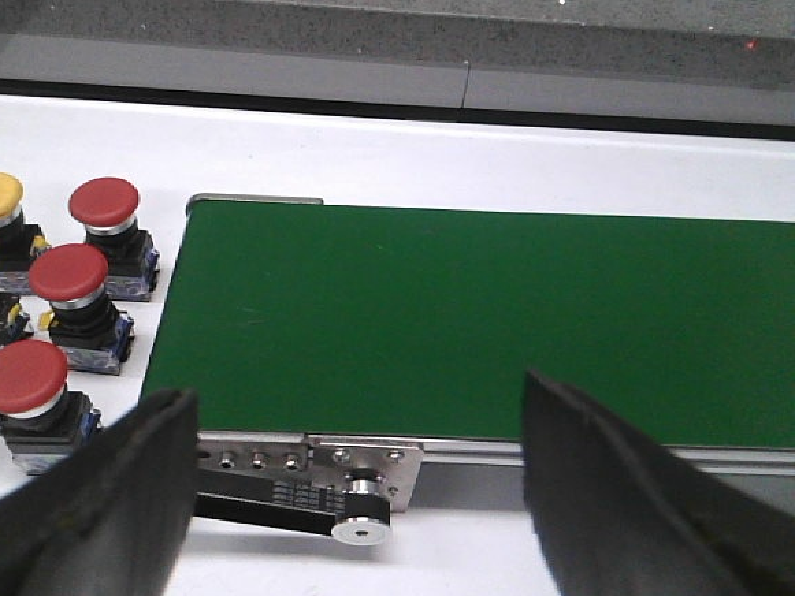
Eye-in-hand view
(1) the red-capped button near (103, 201) how wide
Measure in cm. Round it.
Solution: Just about 4 cm.
(2) How far off is the red-capped button near (103, 201) from whoever took this picture? Measure in cm. Round it.
Solution: Looks like 37 cm.
